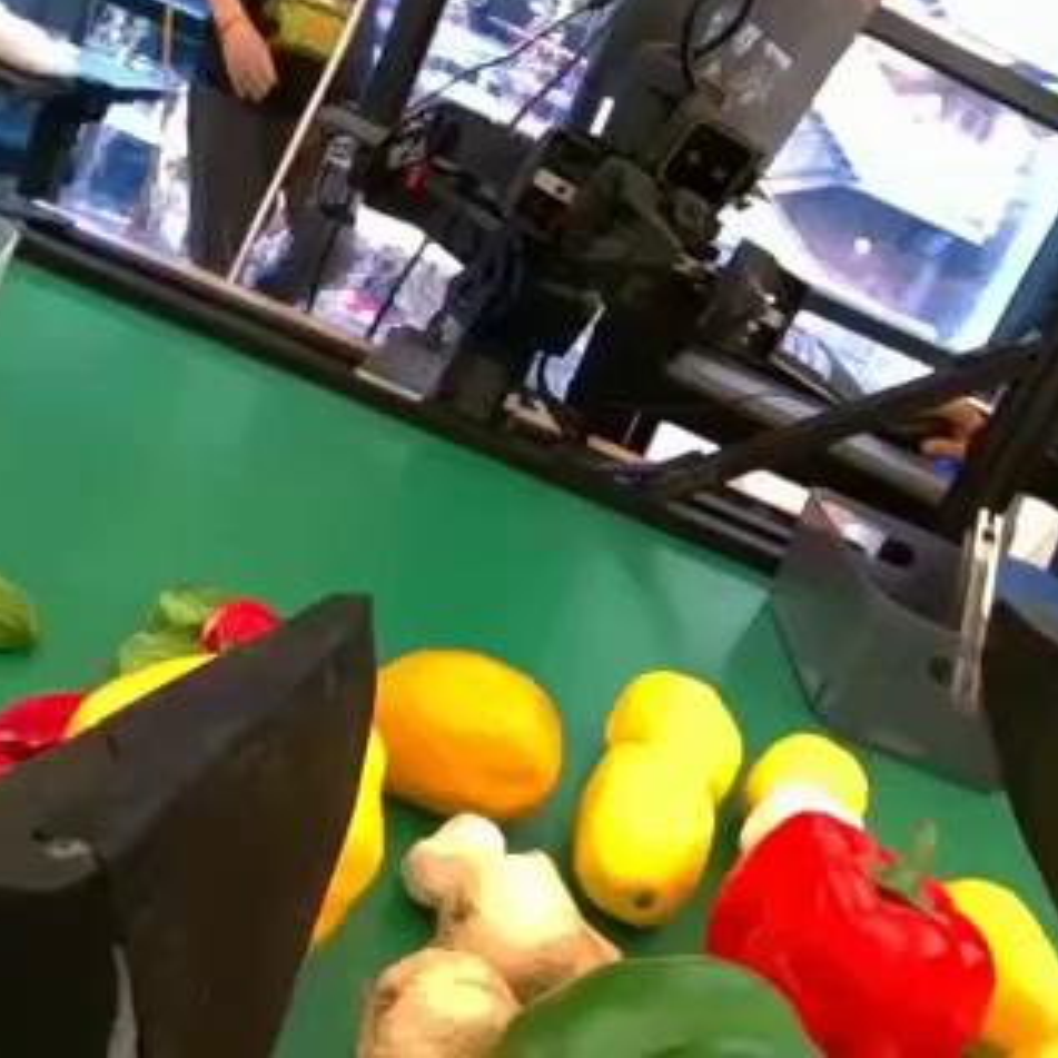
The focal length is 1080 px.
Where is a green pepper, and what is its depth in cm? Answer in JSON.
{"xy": [652, 1006], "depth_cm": 24.4}
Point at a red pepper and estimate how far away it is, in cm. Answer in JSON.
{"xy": [832, 919], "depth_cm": 30.2}
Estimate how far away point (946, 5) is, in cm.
336.1
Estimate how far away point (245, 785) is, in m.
0.076
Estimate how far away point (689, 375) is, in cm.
107.8
